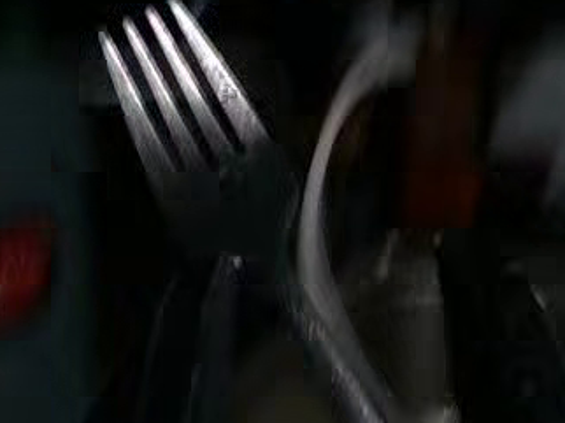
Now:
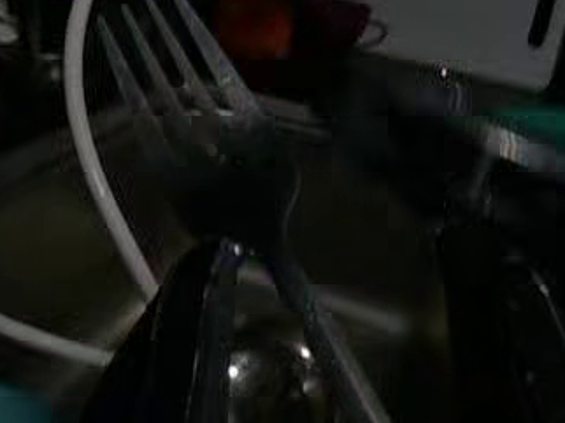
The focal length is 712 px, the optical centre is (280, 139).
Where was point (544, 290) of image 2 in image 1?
on the gripper
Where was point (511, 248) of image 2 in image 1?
on the gripper
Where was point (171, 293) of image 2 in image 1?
on the gripper
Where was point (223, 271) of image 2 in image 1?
on the gripper
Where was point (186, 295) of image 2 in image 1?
on the gripper
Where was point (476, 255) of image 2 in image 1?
on the gripper
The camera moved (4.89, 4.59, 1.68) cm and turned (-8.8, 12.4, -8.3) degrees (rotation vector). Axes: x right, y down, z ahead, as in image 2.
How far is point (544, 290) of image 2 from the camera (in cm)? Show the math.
Same point in image 1: it moves with the camera, so can't triangulate
Depth ≈ 8.5 cm
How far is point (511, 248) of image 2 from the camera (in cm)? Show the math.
Same point in image 1: it moves with the camera, so can't triangulate
Depth ≈ 9.3 cm
